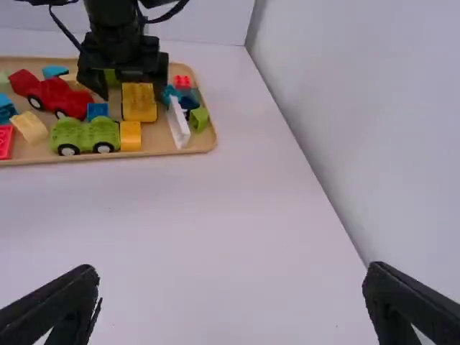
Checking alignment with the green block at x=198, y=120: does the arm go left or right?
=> left
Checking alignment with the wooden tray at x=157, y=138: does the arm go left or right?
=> left
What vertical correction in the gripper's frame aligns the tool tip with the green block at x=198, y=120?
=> 5.6 centimeters down
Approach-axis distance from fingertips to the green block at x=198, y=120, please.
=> 41.7 centimeters
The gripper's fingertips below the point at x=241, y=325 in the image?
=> no
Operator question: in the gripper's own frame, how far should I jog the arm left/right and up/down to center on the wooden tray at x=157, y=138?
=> 12.9 centimeters to the left / 8.0 centimeters down
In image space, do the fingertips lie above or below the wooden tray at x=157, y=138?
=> below
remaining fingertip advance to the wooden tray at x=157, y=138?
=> 39.2 centimeters
